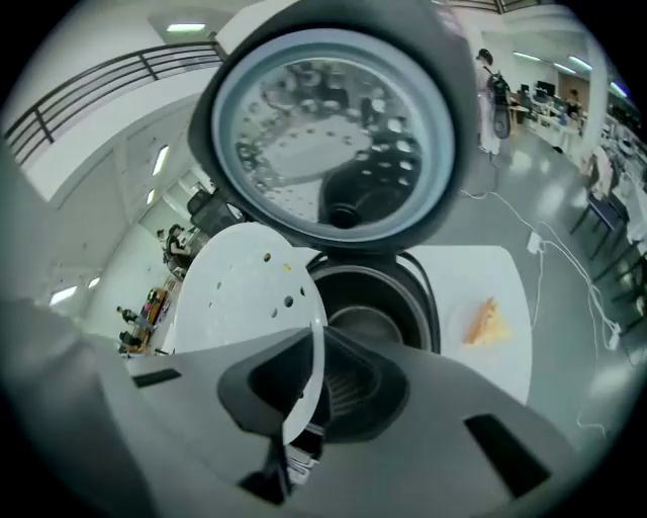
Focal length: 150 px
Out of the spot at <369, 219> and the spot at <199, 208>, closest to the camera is the spot at <369, 219>.
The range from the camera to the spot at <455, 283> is 31.2 cm.
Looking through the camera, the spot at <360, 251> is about 23.4 cm away.
